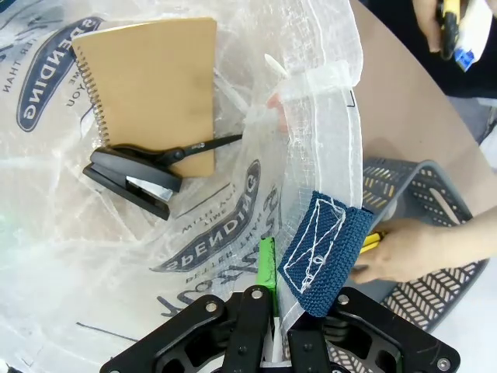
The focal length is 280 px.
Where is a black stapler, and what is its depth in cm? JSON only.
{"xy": [133, 171], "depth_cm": 28.9}
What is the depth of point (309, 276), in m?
0.10
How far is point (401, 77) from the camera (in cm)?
35.2
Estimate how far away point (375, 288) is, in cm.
43.3
